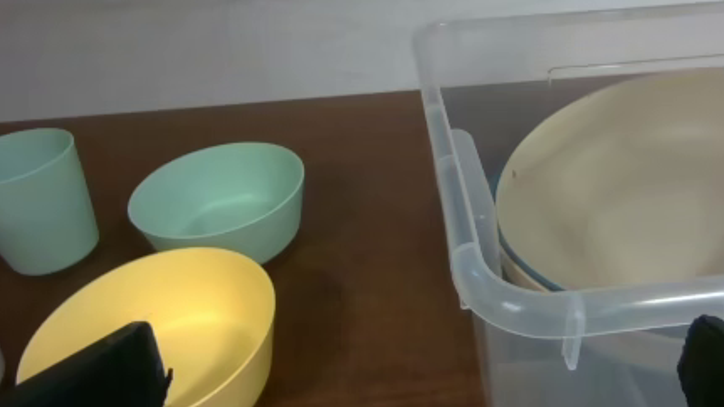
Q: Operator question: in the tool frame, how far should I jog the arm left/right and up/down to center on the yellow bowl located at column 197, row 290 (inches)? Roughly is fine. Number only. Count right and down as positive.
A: -5, 5
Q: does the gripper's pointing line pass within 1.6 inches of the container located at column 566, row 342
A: No
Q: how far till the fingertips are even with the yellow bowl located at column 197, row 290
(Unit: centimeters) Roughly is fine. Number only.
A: 18
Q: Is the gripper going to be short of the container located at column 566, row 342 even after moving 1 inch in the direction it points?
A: Yes
